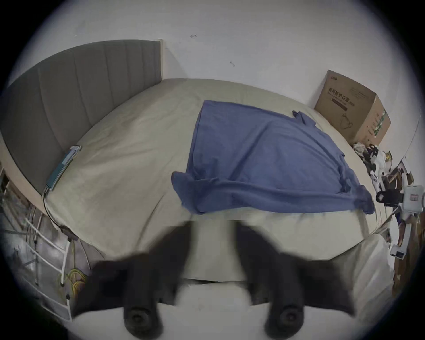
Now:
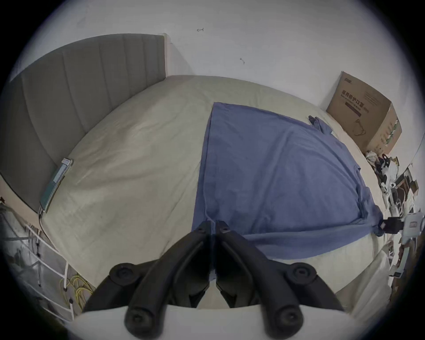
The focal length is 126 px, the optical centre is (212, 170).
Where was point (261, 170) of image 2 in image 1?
[240, 147]
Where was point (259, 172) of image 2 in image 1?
[238, 148]
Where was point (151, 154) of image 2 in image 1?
[151, 137]
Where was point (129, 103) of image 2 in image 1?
[130, 102]
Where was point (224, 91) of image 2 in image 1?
[214, 92]
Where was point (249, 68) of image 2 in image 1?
[239, 71]
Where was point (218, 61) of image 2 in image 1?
[210, 64]
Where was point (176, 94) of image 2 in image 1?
[171, 95]
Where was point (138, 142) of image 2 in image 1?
[141, 130]
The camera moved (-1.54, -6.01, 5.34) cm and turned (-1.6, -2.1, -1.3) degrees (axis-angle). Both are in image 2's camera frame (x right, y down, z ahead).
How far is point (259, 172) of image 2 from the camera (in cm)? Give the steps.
Match in image 1: (238, 148)
Lens distortion: small
With the camera's turn undone = (238, 148) rotated by (1.6, 2.1, 1.3) degrees = (244, 145)
Shift in y = 145 - 172 = -27 px
Pixels from centre = 145 - 170 = -25 px
Depth = (focal length * move down - pixels from centre * move ahead) / shift = (126 * (-6.01) - (-25) * 5.34) / (-27) = (-757.26 - (-133.5)) / (-27) = -623.76 / (-27) = 23.1 cm
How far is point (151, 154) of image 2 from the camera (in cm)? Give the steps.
Match in image 1: (151, 137)
Lens distortion: too large to triangulate
Estimated depth ≈ 23.1 cm
